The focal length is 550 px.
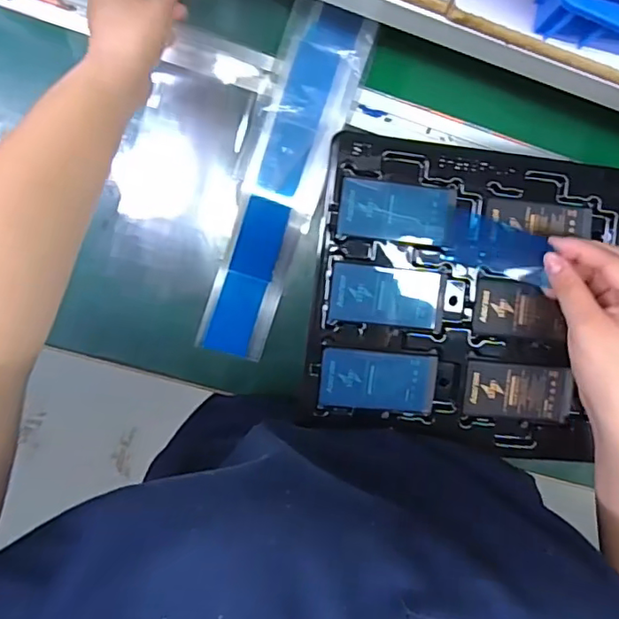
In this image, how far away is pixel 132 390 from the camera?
1.42 metres

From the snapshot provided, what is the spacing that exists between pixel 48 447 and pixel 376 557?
1246 mm

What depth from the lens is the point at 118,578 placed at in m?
0.21

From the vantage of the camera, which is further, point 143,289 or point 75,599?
point 143,289

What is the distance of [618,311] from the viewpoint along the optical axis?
32.2 centimetres

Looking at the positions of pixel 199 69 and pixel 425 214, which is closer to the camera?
pixel 425 214

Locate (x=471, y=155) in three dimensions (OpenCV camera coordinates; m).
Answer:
(0.118, -0.112, 0.376)

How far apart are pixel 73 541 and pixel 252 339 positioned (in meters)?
0.33

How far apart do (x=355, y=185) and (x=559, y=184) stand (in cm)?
15.3

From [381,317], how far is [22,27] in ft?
1.47

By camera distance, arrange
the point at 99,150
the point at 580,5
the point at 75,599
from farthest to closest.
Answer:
the point at 99,150, the point at 580,5, the point at 75,599

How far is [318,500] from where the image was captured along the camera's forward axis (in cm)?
24.6

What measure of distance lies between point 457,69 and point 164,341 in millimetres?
394

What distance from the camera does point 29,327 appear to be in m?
0.33

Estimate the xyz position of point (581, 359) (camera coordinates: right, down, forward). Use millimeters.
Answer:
(172, 31, 329)

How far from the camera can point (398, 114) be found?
0.54 metres

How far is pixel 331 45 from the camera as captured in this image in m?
0.51

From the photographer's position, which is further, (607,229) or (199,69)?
(199,69)

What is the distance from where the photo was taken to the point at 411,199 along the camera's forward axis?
388 millimetres

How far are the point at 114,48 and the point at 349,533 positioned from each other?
337mm

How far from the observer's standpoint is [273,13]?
1.723ft

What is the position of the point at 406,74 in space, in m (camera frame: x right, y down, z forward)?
(0.099, -0.239, 0.528)

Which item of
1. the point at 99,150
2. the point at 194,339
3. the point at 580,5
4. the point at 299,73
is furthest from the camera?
the point at 194,339
